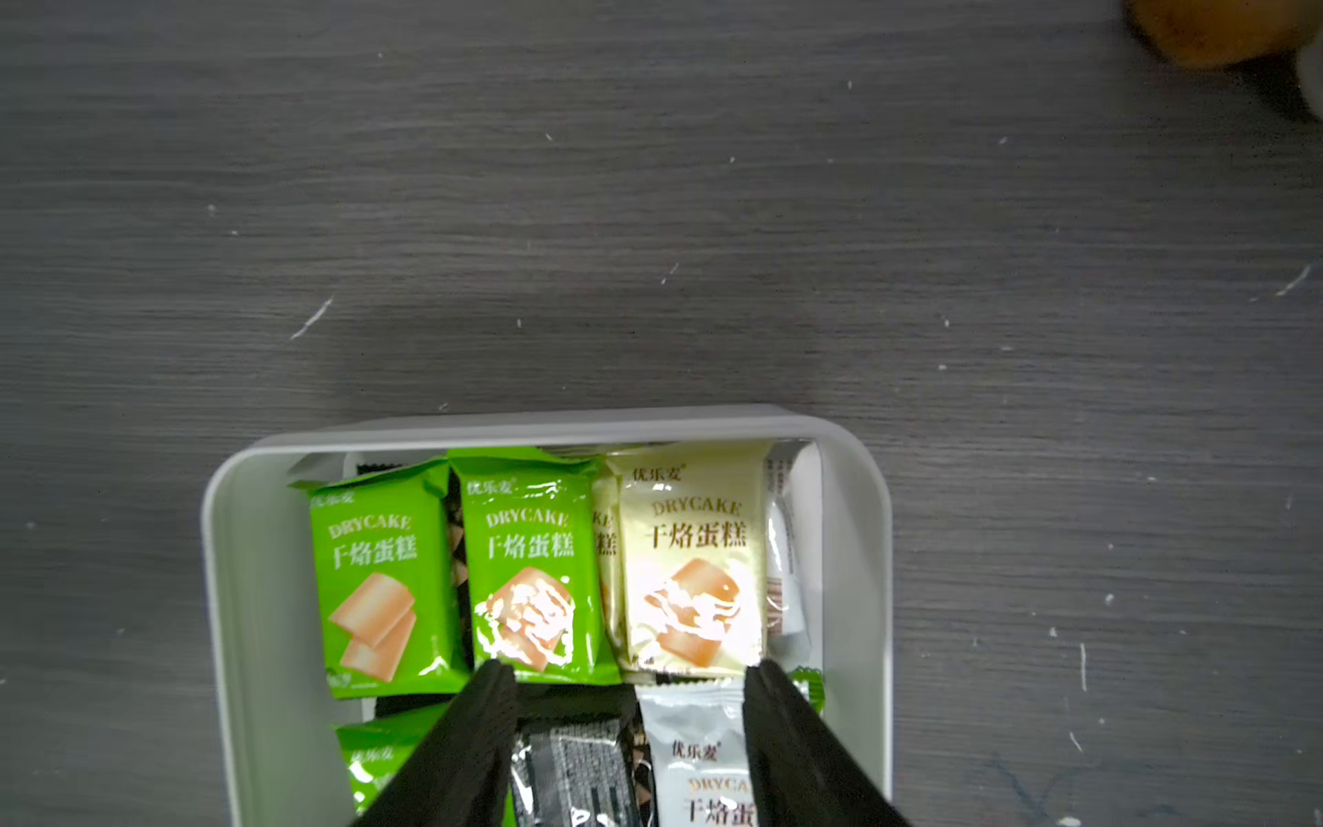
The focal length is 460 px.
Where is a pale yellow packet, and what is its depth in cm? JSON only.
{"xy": [691, 486], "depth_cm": 14.1}
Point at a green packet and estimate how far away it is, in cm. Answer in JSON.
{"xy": [535, 581], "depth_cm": 14.5}
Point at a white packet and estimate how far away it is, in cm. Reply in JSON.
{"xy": [691, 713], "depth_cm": 15.0}
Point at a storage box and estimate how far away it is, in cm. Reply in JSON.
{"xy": [282, 716], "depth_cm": 13.8}
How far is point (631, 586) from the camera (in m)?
0.145
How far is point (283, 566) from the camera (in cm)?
14.0
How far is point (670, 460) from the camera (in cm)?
14.2
